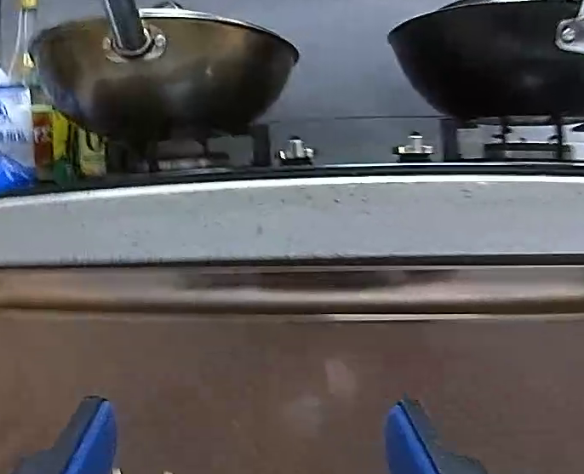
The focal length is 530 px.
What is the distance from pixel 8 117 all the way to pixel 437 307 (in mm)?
589

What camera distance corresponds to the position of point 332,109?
2.837ft

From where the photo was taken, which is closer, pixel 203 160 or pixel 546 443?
pixel 546 443

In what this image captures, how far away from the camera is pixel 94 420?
0.100 meters

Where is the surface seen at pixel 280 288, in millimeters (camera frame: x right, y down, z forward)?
(-7, 31, 311)

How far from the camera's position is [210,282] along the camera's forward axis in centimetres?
31.7

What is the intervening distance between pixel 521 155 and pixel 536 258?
1.019 ft

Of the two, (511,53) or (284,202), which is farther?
(511,53)

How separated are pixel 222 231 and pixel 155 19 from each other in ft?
0.846

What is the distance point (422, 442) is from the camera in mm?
95

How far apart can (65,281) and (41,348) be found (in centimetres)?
6.0

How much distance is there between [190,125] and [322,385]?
369 mm

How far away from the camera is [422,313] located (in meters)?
0.303

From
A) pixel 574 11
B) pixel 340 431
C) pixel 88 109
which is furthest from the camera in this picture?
pixel 88 109

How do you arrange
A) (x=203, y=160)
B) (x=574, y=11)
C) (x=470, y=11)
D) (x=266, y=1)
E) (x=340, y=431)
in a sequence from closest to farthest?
(x=340, y=431) < (x=574, y=11) < (x=470, y=11) < (x=203, y=160) < (x=266, y=1)

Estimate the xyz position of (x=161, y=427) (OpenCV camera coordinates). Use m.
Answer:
(-0.090, 0.132, 0.340)

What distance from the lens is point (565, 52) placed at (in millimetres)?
434

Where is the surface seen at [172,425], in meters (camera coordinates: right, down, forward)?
(-0.081, 0.129, 0.338)

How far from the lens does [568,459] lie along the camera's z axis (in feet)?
0.999

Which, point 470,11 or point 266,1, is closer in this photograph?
point 470,11

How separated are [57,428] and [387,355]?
253 mm

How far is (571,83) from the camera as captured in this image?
464 mm

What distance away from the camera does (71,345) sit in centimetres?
34.0
